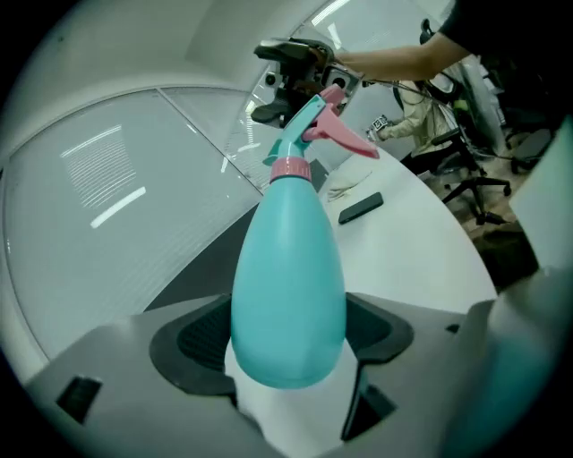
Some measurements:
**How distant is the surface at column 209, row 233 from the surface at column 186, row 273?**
0.198m or so.

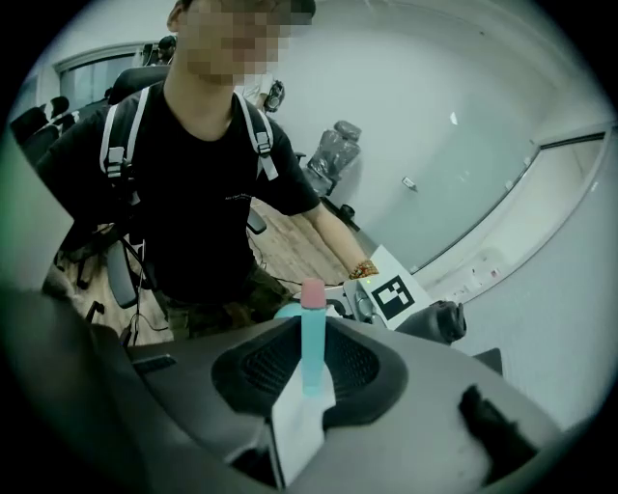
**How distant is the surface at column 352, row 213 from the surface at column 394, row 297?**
1.978m or so.

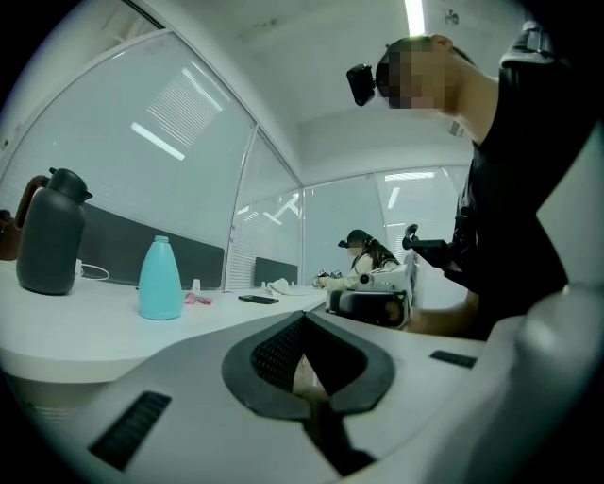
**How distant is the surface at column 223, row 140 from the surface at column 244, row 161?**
0.263m or so.

